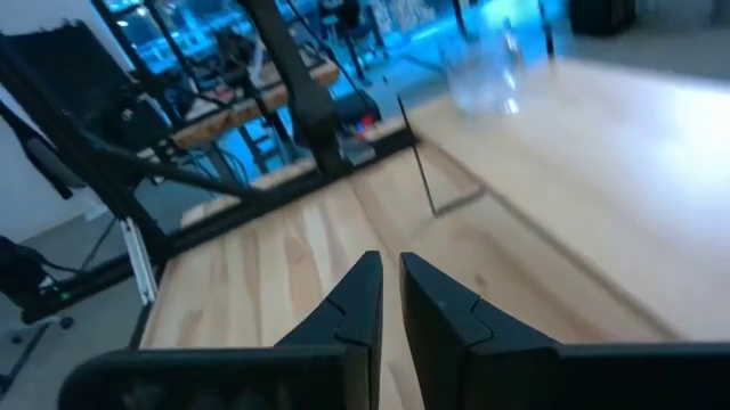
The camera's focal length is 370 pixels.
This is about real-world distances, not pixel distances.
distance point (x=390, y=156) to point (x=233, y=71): 103.3 centimetres
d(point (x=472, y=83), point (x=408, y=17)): 472.6 centimetres
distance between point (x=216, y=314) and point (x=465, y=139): 40.8 centimetres
